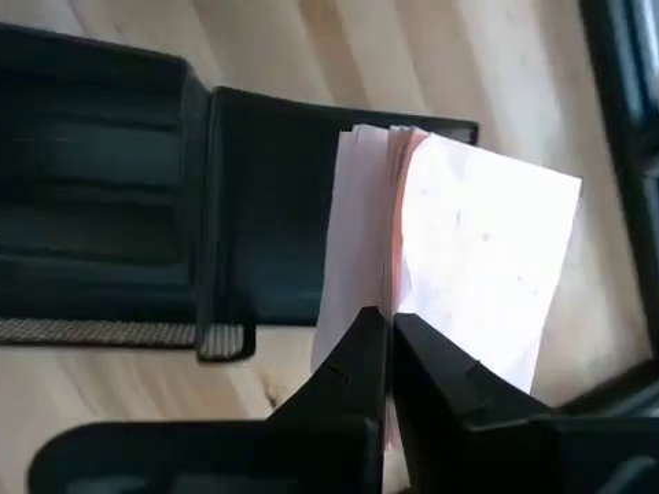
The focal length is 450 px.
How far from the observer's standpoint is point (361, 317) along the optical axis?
0.320 feet

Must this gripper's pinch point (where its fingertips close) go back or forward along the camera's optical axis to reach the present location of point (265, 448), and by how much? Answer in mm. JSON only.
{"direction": "back", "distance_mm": 73}

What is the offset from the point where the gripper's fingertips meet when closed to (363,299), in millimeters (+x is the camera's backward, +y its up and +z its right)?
(-4, 5, -7)

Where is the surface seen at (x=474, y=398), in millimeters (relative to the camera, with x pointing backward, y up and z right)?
(-62, -21, 20)

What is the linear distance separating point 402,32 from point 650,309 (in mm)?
218

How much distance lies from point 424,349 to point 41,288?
18.2 cm

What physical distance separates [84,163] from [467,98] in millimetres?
177

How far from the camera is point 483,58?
21.6cm

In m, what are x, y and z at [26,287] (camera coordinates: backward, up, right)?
(-0.195, -0.017, -0.129)

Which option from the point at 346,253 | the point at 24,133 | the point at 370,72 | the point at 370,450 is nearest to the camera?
the point at 370,450

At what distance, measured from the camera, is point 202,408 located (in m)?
0.23

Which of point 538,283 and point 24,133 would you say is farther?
point 24,133

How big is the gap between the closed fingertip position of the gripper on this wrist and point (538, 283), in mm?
56

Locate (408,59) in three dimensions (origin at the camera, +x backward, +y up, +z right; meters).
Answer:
(-0.210, 0.089, 0.038)

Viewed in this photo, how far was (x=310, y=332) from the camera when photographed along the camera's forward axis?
22.8 cm

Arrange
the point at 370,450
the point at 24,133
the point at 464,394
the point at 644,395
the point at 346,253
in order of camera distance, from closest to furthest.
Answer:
the point at 370,450
the point at 464,394
the point at 346,253
the point at 24,133
the point at 644,395

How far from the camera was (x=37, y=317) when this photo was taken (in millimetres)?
199

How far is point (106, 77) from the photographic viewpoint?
179mm

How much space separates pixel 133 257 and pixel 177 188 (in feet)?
0.12

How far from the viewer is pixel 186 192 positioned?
19.6 centimetres

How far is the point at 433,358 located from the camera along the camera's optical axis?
7.5 cm

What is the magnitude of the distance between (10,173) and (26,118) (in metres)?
0.02

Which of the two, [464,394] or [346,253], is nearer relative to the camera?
[464,394]

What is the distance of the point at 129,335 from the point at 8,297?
0.165ft

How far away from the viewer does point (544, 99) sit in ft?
0.74

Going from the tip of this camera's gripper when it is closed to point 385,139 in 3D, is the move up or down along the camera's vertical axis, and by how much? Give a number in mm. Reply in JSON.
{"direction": "up", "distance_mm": 44}
